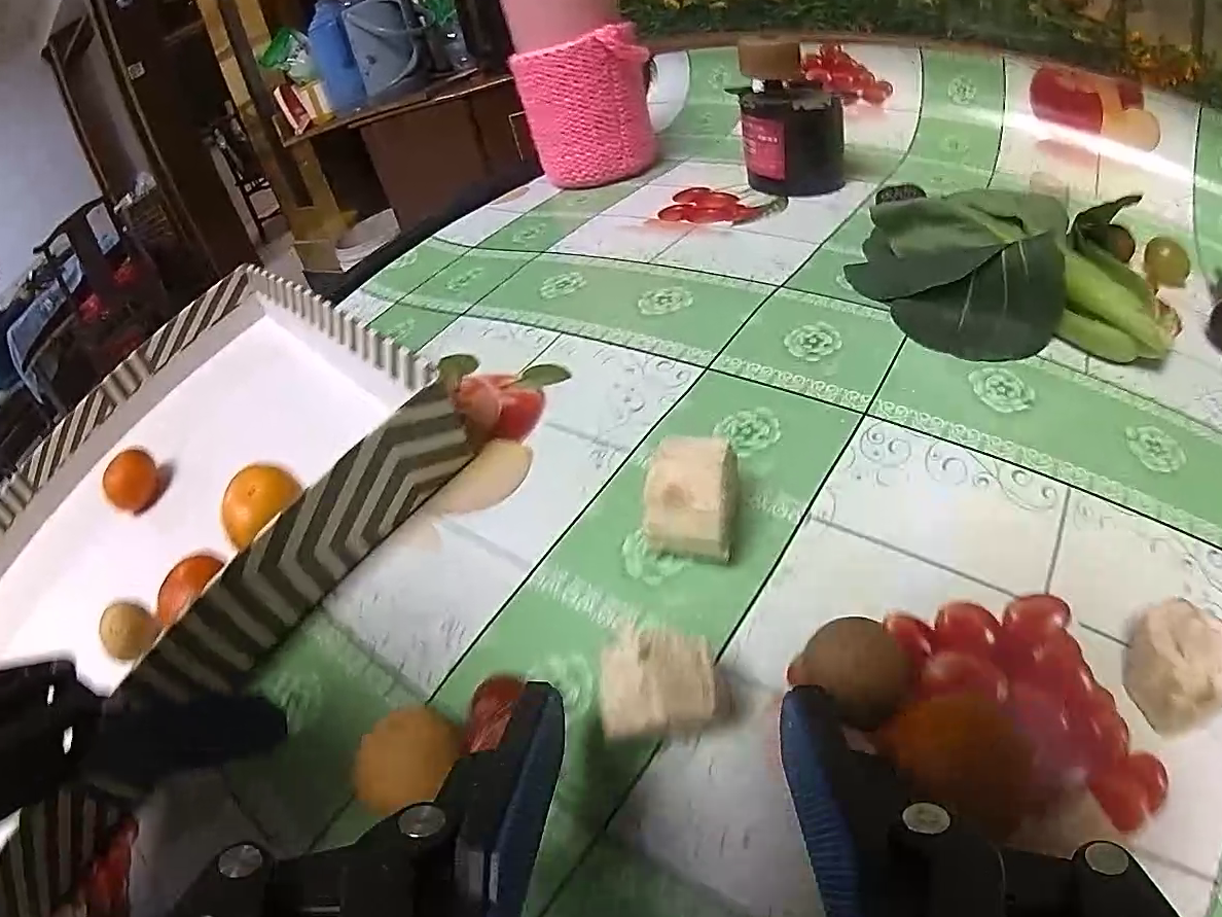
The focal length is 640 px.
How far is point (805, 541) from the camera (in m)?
0.16
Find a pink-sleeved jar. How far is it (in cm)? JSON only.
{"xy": [580, 97], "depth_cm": 30.4}
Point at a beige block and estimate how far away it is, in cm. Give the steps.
Pixel: (657, 685)
Endpoints: (601, 681), (718, 681)
Size in the image = 718 − 601 = 117 px
True size ≈ 2.3 cm
Distance from the camera = focal length × true size / size in the image = 640 × 2.3 / 117 = 12.6 cm
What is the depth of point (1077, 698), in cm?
12.0
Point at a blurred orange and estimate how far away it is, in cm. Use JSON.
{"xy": [966, 745], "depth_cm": 10.4}
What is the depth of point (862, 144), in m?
0.35
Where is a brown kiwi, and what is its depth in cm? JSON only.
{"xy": [853, 670], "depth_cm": 11.9}
